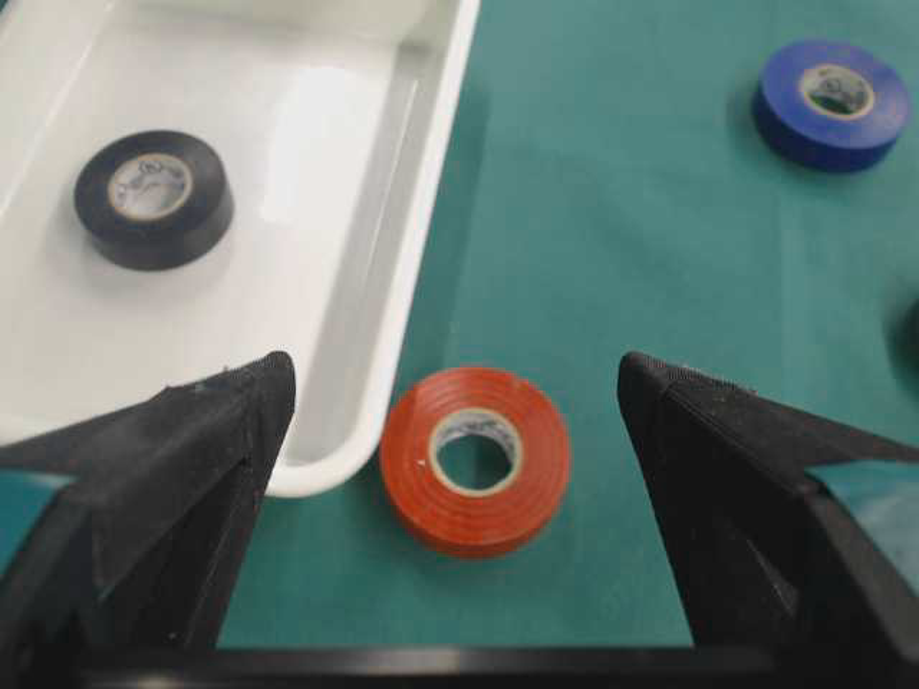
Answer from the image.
- width of the orange tape roll at (x=464, y=523) in scene: 72 millimetres.
- closer one (the orange tape roll at (x=464, y=523), the black tape roll at (x=154, y=200)): The orange tape roll.
- the teal tape at (x=879, y=491) camera range: 95 millimetres.
- gripper opening for the black tape roll at (x=154, y=200): 65 millimetres.
